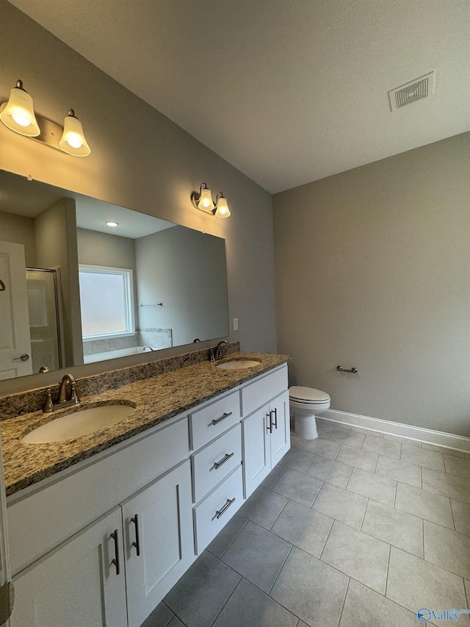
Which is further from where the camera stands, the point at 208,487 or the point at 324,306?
the point at 324,306

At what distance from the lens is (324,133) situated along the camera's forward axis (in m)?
1.87

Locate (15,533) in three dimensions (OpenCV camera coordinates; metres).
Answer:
(-0.55, 0.54, 0.61)

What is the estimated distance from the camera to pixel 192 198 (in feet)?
6.07

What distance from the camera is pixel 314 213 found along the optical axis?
8.57 ft

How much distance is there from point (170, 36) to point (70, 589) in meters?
2.17

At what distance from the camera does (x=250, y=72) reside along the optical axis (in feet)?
4.45

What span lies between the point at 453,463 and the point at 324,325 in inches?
57.4

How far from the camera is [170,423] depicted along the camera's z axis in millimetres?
1007

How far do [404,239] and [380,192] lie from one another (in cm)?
50

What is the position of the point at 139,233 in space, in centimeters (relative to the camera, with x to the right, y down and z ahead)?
(-59, -49, 150)

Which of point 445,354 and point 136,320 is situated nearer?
point 136,320

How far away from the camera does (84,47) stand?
47.2 inches

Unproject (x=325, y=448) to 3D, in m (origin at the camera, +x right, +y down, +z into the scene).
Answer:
(0.80, 1.19, 2.17)

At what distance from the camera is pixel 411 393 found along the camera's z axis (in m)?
2.22

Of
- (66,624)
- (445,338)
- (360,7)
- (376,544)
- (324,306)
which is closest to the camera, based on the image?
(66,624)

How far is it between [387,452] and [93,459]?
2.29 m

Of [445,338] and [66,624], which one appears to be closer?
[66,624]

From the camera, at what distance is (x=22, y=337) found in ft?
3.43

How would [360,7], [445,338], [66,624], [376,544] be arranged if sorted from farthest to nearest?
[445,338] → [376,544] → [360,7] → [66,624]

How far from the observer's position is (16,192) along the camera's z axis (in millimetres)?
1034

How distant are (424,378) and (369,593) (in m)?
1.67

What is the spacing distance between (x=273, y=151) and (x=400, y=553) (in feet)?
9.00
